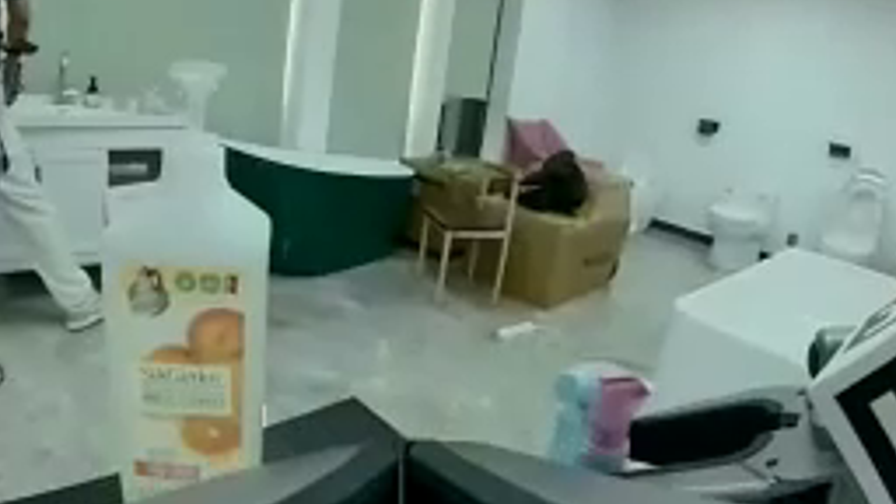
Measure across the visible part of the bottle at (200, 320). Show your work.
Actual span ≈ 9.6 cm
Edge pixels: (106, 320), (264, 320)
Apparent span = 264 − 106 = 158 px
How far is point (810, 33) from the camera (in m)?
3.42
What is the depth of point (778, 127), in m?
3.70
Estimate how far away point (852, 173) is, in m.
3.29
